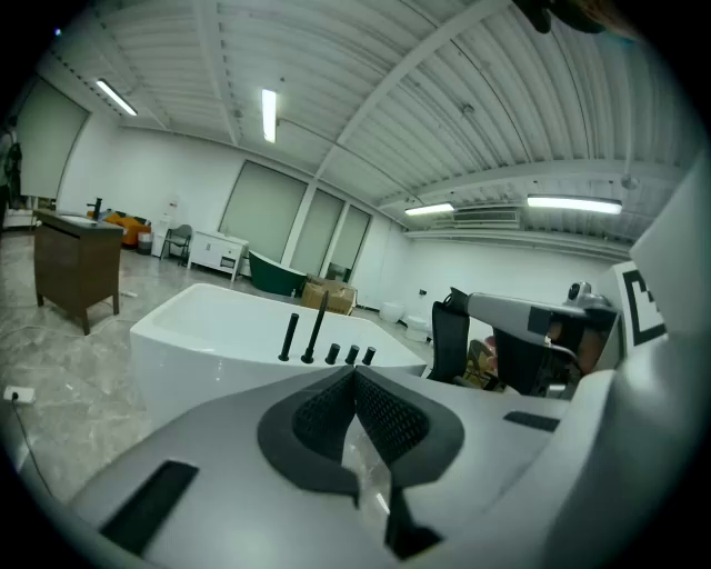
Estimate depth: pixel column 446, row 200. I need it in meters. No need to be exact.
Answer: 3.0
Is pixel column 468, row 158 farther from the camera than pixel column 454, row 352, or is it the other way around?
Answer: pixel column 468, row 158
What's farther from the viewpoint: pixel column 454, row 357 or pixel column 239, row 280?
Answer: pixel column 239, row 280
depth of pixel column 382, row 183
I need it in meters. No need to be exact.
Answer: 3.4
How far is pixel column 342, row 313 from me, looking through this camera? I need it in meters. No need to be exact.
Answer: 3.0
